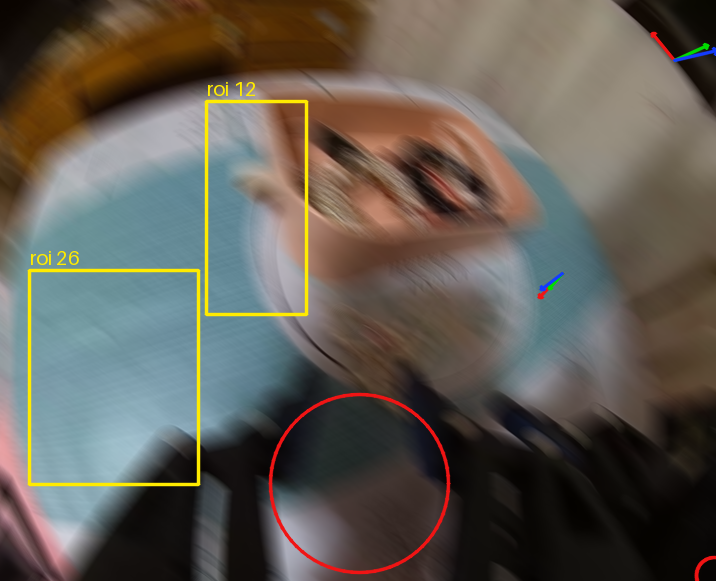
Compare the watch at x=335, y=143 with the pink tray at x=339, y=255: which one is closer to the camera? Pretty sure it's the pink tray.
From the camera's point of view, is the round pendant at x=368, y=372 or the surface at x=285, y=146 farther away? The surface at x=285, y=146 is the farther one.
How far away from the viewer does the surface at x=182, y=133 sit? Somewhere near 0.166 m.
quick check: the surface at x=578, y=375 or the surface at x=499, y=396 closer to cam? The surface at x=499, y=396.
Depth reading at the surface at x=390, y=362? Roughly 0.140 m from the viewpoint.
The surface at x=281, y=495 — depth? Depth: 0.102 m.
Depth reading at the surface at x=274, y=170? I'd estimate 0.133 m.
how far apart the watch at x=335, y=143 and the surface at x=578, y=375 0.270 m or so.
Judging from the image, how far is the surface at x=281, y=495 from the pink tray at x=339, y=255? It comes to 0.116 m.
